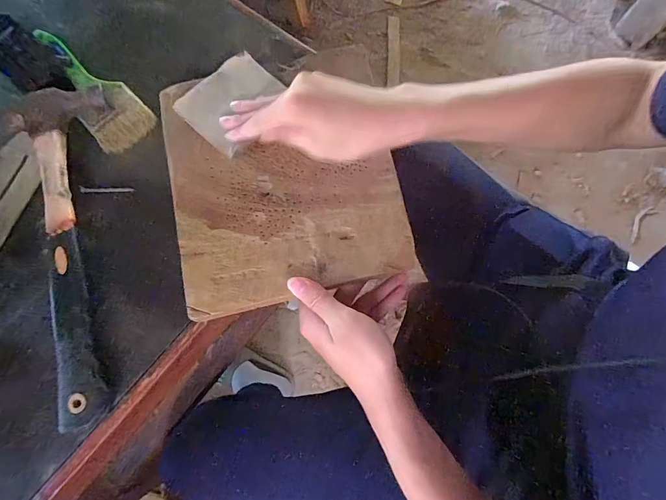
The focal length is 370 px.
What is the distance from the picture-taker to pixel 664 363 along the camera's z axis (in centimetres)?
33.1

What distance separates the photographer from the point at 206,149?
372 mm

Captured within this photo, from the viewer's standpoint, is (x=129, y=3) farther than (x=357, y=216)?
Yes

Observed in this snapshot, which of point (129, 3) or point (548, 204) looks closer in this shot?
point (129, 3)

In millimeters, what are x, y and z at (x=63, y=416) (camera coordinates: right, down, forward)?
(-222, 137, 301)

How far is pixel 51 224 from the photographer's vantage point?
34.2 centimetres

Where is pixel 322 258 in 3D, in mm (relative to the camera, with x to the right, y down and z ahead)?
(-10, 8, 345)

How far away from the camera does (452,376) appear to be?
40.9cm

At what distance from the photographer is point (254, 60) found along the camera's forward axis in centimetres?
39.5

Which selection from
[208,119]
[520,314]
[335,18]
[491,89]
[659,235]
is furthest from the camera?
[335,18]

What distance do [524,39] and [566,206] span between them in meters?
0.604

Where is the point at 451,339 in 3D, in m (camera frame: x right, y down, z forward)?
(0.139, 0.105, 0.427)

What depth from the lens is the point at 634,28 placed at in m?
1.224

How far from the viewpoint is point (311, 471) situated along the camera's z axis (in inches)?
17.86

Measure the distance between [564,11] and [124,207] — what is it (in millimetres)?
1596

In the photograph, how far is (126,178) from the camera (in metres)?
0.386

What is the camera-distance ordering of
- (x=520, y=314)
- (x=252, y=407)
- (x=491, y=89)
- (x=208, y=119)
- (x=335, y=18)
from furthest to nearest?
(x=335, y=18)
(x=252, y=407)
(x=520, y=314)
(x=208, y=119)
(x=491, y=89)

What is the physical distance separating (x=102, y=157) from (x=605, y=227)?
1.318 meters

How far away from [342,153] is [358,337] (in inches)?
6.55

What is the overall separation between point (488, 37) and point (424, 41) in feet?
0.722

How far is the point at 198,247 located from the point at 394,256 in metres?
0.187

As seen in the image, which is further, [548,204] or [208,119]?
[548,204]

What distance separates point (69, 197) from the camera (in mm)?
354
